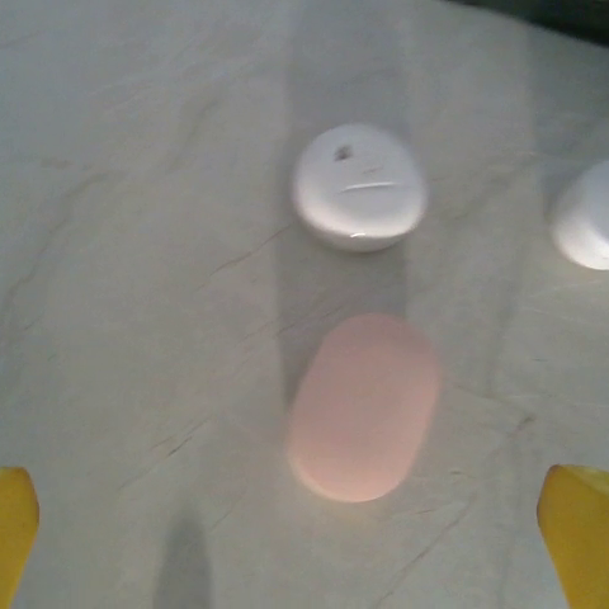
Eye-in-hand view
Q1. What would a ruler say the pale pink oval case located at column 368, row 393 is, lengthwise?
(1) 3.3 centimetres
(2) 10.6 centimetres
(3) 5.9 centimetres
(4) 1.8 centimetres
A1. 3

Q2. how wide would u say the pale pink oval case located at column 368, row 393 is
(1) 0.4 centimetres
(2) 0.9 centimetres
(3) 4.1 centimetres
(4) 1.9 centimetres
A2. 3

